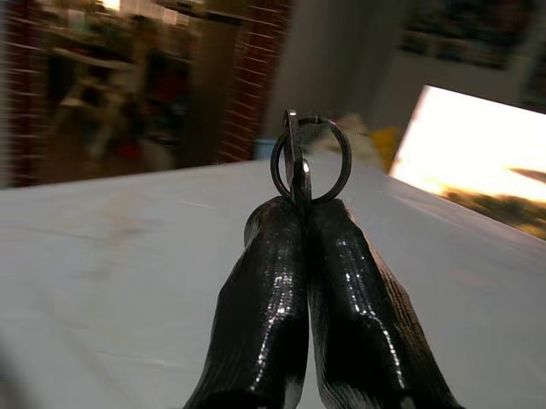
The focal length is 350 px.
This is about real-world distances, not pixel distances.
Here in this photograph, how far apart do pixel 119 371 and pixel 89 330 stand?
0.115 feet

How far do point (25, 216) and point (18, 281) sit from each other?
3.60 inches

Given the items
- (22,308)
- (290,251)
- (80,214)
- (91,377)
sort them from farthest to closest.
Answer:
(80,214)
(22,308)
(91,377)
(290,251)

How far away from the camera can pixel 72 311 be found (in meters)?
0.203

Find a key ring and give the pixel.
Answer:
(311, 161)

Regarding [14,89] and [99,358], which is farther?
[14,89]

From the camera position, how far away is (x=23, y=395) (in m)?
0.155

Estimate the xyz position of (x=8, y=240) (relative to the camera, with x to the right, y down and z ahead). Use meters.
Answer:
(-0.194, 0.031, 0.251)

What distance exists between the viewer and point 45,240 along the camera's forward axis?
262 mm

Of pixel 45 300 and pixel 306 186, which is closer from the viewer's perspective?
pixel 306 186

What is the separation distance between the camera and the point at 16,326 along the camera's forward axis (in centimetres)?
18.4

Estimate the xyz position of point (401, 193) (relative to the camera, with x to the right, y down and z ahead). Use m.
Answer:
(0.272, -0.011, 0.720)

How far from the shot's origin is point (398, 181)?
80.5cm

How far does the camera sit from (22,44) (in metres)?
0.814

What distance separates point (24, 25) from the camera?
0.809 m

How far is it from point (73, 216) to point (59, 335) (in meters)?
0.148

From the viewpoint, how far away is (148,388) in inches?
6.63

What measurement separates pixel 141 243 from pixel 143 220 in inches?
1.76
